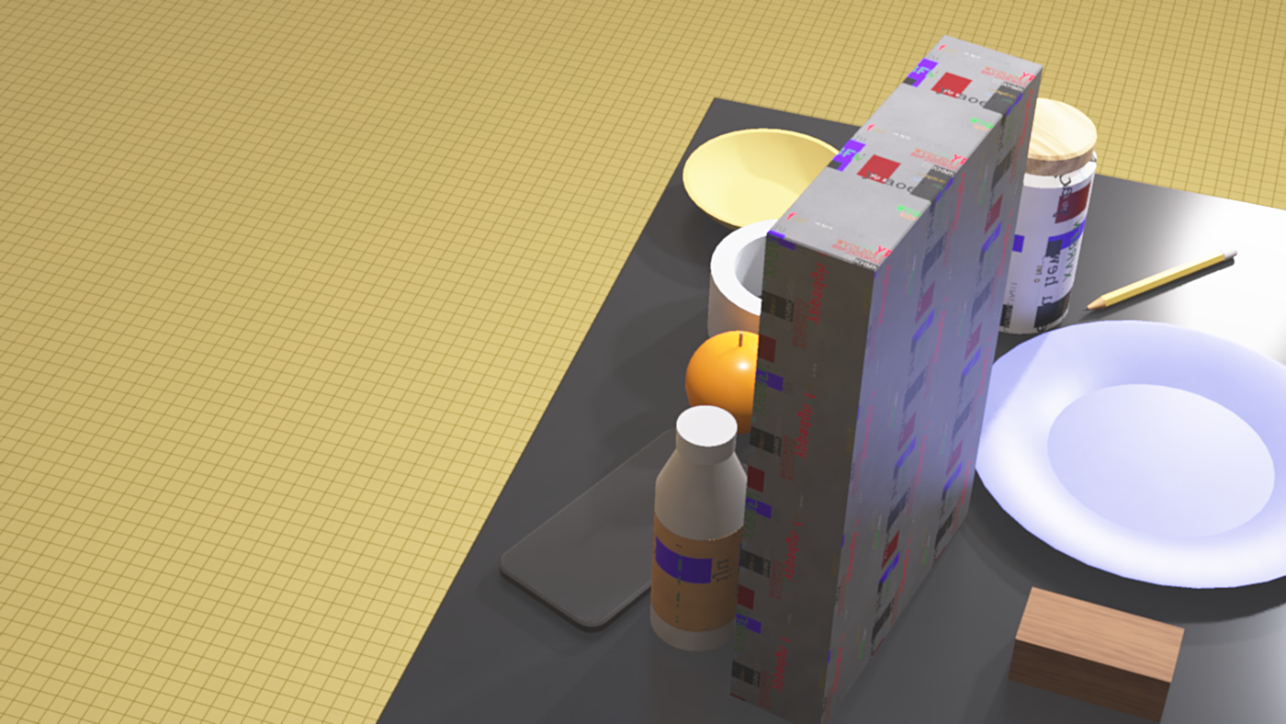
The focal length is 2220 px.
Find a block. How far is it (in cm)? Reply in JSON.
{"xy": [1095, 654], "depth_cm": 114.7}
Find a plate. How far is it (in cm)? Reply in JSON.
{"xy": [1143, 451], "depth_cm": 130.8}
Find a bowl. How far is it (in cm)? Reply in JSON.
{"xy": [753, 174], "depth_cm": 151.1}
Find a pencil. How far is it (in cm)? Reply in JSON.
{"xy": [1164, 277], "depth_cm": 143.1}
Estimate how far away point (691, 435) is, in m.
1.106
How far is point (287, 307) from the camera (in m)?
2.621
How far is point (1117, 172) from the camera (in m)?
2.878
